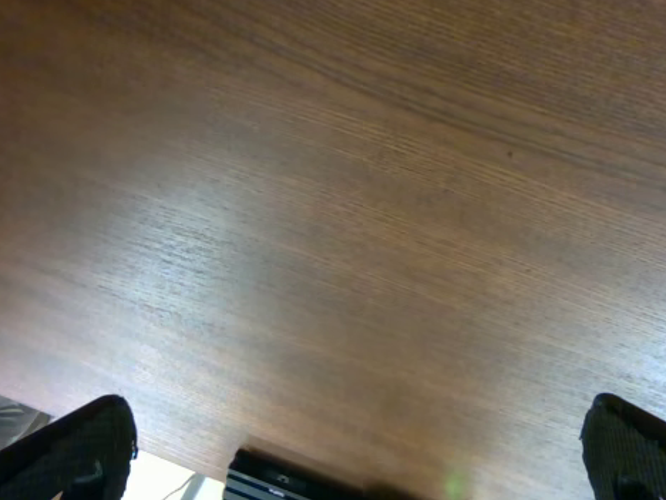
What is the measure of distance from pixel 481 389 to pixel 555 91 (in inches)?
7.80

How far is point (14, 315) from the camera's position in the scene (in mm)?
417

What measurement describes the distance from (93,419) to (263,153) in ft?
0.706

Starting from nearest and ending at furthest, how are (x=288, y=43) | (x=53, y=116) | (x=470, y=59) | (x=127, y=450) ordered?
(x=127, y=450) → (x=470, y=59) → (x=288, y=43) → (x=53, y=116)

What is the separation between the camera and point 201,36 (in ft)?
0.853

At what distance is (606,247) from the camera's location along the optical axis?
24.6 centimetres

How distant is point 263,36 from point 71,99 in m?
0.139

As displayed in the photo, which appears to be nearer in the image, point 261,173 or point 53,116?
point 261,173

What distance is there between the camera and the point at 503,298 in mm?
278

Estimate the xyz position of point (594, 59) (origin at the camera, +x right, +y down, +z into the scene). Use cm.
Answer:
(12.4, -9.0, 21.0)

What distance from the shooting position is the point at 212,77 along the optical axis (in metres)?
0.268

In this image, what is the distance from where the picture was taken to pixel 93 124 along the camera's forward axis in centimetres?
30.6

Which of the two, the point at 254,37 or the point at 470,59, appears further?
the point at 254,37

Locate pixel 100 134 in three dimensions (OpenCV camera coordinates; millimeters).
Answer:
(-150, -74, 308)

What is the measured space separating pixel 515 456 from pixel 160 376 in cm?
29.4

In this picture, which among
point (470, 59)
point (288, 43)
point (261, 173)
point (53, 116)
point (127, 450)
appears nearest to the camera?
point (127, 450)

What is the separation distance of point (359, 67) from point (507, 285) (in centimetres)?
15.2

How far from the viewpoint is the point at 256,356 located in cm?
35.8

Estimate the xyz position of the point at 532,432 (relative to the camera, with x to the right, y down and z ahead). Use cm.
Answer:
(14.2, 13.0, 31.7)

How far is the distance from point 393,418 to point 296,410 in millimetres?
79

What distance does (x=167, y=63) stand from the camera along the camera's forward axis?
0.273m

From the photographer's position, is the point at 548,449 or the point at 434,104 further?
the point at 548,449

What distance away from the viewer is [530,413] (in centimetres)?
31.1
